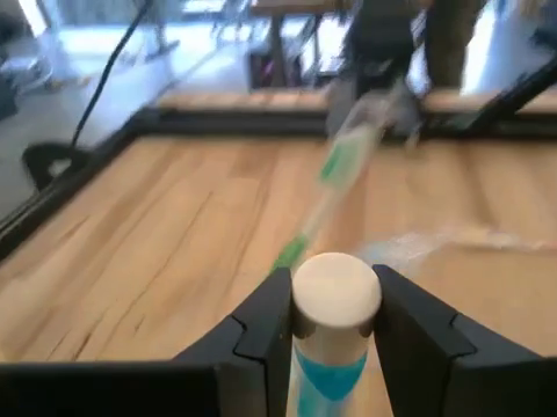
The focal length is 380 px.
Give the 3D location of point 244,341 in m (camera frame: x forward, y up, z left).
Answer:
(0.064, -0.022, 0.006)

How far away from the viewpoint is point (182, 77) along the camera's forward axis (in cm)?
355.8

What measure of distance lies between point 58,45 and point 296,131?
5060 millimetres

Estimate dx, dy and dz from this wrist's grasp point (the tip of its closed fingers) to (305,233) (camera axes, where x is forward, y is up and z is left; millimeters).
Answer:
(93, 7, 1)

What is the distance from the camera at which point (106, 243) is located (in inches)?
15.67

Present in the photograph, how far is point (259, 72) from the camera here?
2332 millimetres

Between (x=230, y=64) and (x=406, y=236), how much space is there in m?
3.75

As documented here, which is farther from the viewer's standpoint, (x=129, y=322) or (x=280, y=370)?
(x=129, y=322)

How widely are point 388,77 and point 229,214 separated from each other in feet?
0.88

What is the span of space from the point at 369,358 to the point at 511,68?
3.36 m

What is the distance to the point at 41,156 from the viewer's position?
504 millimetres

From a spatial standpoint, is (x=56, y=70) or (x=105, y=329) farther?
(x=56, y=70)

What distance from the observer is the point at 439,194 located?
41.0 cm

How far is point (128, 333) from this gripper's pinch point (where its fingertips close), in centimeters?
25.0

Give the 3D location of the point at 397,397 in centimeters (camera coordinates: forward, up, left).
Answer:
(8.0, -4.1, -2.6)

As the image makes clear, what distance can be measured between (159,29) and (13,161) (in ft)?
8.64

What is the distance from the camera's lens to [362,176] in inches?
17.87

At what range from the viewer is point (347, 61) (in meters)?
0.48

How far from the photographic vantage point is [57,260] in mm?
383

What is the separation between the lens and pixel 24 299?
0.34 metres

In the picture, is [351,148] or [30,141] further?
[30,141]

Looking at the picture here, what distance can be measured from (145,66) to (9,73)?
119.3 centimetres

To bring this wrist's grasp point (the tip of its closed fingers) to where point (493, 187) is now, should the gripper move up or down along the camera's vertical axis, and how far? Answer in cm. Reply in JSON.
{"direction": "up", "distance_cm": 4.4}

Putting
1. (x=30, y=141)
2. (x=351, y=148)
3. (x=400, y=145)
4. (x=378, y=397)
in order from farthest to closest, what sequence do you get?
1. (x=30, y=141)
2. (x=400, y=145)
3. (x=378, y=397)
4. (x=351, y=148)

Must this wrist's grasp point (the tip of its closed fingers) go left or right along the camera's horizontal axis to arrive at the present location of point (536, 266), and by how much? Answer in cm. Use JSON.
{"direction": "right", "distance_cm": 20.8}

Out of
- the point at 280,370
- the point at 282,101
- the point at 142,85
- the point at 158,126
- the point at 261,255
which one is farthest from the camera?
the point at 142,85

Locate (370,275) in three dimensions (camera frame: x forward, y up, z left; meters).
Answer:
(0.095, -0.017, -0.024)
